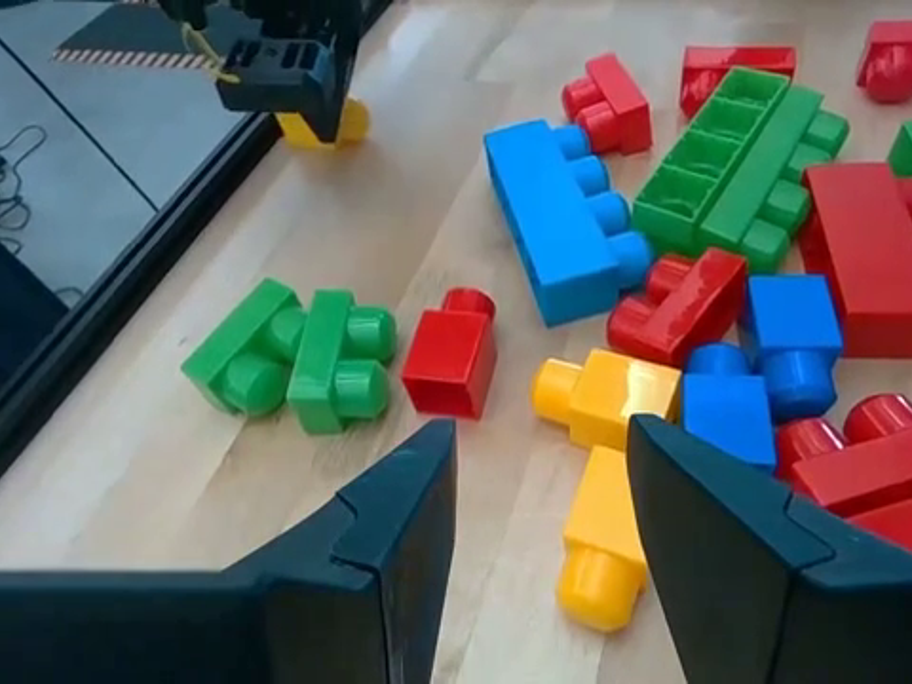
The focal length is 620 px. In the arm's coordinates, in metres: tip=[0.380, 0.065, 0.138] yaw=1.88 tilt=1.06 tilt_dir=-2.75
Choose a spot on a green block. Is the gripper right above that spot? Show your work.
Green block: pixel (337, 386)
Going straight down, the gripper lands at: (570, 662)
Offset right in the picture ~ -0.092 m
Offset up in the picture ~ 0.108 m
Picture right, in the arm's axes = (cos(yaw), sin(yaw)) = (cos(1.88), sin(1.88)) = (-0.304, 0.953)
Picture up, in the arm's axes = (-sin(yaw), cos(yaw)) = (-0.953, -0.304)
Move = offset right * picture right + offset up * picture up = -0.092 * (-0.304, 0.953) + 0.108 * (-0.953, -0.304) = (-0.075, -0.121) m
New position = tip + move = (0.380, 0.065) + (-0.075, -0.121) = (0.305, -0.056) m
Distance to move = sqrt((-0.075)**2 + (-0.121)**2) = 0.142 m
Lined up (within 0.02 m)? 0.142 >= 0.02, so no
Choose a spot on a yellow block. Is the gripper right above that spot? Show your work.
Yellow block: pixel (589, 398)
Going straight down, the gripper lands at: (570, 662)
Offset right in the picture ~ 0.017 m
Offset up in the picture ~ 0.087 m
Picture right, in the arm's axes = (cos(yaw), sin(yaw)) = (cos(1.88), sin(1.88)) = (-0.304, 0.953)
Picture up, in the arm's axes = (-sin(yaw), cos(yaw)) = (-0.953, -0.304)
Move = offset right * picture right + offset up * picture up = 0.017 * (-0.304, 0.953) + 0.087 * (-0.953, -0.304) = (-0.088, -0.010) m
New position = tip + move = (0.380, 0.065) + (-0.088, -0.010) = (0.292, 0.055) m
Distance to move = sqrt((-0.088)**2 + (-0.010)**2) = 0.089 m
Lined up (within 0.02 m)? 0.089 >= 0.02, so no
